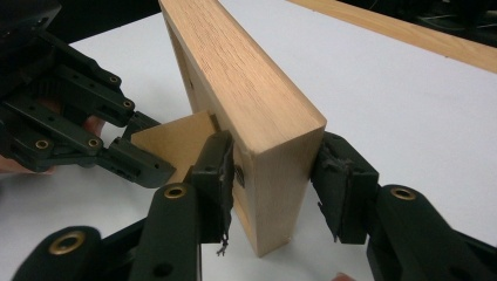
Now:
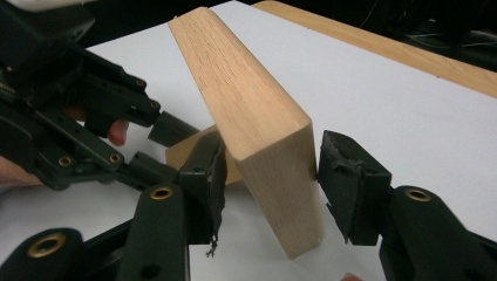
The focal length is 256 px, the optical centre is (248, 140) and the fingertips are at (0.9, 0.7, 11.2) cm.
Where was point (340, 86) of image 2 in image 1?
[343, 68]
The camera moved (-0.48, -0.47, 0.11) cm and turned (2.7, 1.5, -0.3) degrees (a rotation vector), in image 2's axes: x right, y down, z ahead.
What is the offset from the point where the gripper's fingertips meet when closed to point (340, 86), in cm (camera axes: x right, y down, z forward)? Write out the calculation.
In image 1: (343, 68)
Lens distortion: small
Without the rotation = (343, 68) rotated by (-2.7, -1.5, 0.3) degrees = (335, 82)
Parallax in x = 335 - 340 = -5 px, too small to triangulate
Estimated depth: about 29.8 cm
Right of the camera = (x - centre x) * depth / focal length = (340 - 248) * 29.8 / 256 = 10.7 cm
Down from the camera = (y - centre y) * depth / focal length = (86 - 140) * 29.8 / 256 = -6.3 cm
Offset = (right, down, depth) - fingertips = (10.7, -6.3, 29.8) - (0.9, 0.7, 11.2) = (9.8, -7.0, 18.6) cm
Between the fingers? no
